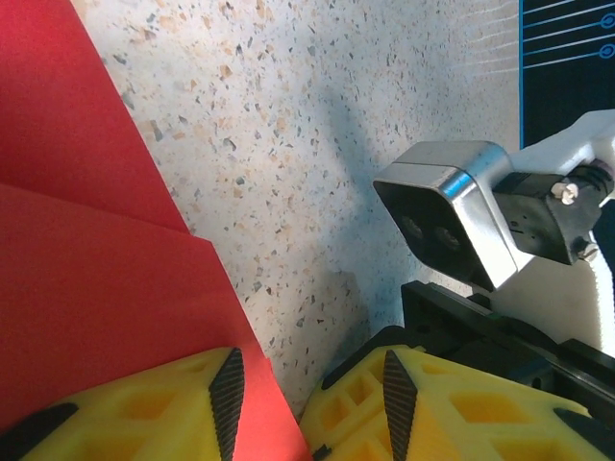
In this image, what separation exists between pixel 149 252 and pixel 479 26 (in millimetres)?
344

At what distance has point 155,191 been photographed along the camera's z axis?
0.083m

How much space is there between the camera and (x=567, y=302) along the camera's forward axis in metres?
0.113

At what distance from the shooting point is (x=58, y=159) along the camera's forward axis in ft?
0.221

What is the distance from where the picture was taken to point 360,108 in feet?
0.522

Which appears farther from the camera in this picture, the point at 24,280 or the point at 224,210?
the point at 224,210

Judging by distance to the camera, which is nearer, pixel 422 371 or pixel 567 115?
pixel 422 371

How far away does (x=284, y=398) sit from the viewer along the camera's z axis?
125 mm

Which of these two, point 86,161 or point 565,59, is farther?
point 565,59

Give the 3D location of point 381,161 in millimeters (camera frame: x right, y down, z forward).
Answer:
(35, -32, 177)

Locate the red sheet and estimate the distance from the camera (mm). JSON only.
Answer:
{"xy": [87, 250], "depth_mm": 70}

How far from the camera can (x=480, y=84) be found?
0.321 metres

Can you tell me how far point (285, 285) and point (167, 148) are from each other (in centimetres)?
5.8

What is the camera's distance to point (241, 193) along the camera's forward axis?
0.107m

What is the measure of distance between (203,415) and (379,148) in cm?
13.9

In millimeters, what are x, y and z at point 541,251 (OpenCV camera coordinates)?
(62, 6, 98)

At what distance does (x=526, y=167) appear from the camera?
3.82 inches

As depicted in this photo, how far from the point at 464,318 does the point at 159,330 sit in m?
0.106
